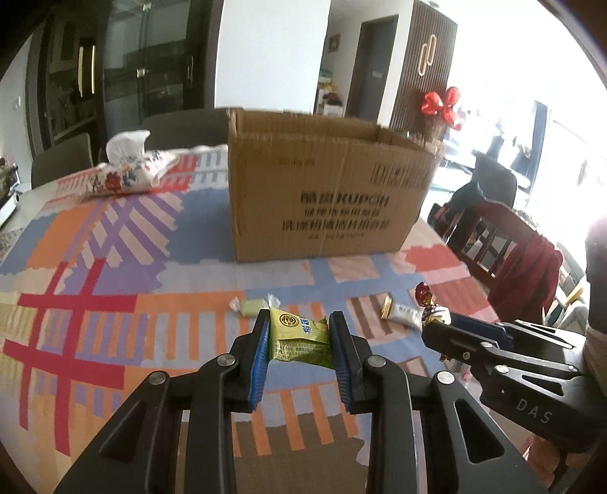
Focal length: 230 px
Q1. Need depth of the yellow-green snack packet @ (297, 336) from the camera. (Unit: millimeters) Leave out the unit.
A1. 108

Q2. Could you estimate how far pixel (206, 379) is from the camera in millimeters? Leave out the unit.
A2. 69

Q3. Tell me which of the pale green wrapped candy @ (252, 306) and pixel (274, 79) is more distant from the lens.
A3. pixel (274, 79)

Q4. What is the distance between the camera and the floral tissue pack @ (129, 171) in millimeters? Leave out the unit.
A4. 335

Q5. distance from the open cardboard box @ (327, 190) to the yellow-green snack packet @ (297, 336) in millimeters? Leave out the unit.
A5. 157

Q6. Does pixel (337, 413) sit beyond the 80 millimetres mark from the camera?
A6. Yep.

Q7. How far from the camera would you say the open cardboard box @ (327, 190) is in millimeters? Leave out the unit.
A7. 222

